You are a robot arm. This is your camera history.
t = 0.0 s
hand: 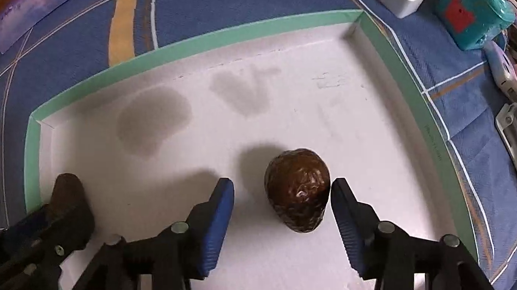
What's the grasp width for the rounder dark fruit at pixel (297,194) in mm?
34 mm
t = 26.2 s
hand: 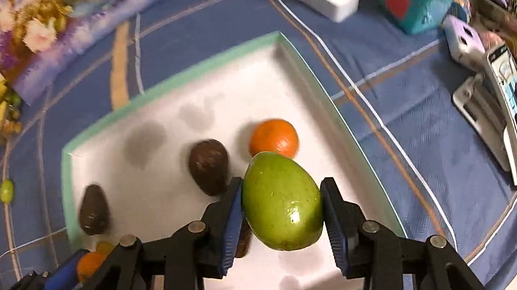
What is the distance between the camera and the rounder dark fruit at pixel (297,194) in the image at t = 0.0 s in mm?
108 mm
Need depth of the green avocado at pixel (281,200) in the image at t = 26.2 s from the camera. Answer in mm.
99 mm
